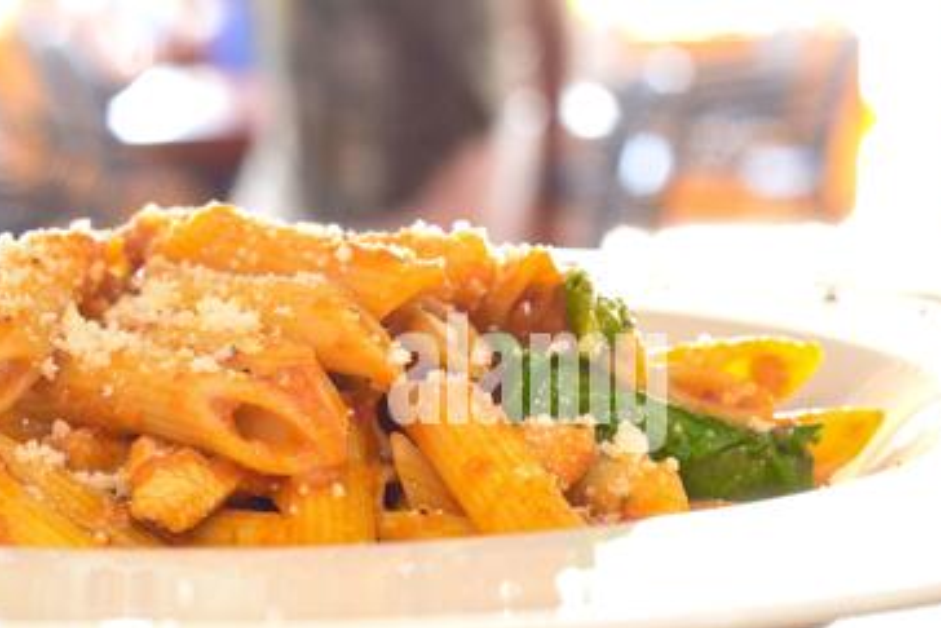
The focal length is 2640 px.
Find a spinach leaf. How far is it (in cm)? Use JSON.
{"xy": [683, 430], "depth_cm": 45.5}
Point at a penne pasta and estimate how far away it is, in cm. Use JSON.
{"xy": [200, 399], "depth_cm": 41.1}
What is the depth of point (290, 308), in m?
0.423
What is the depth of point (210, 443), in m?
0.410
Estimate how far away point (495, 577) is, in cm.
34.3
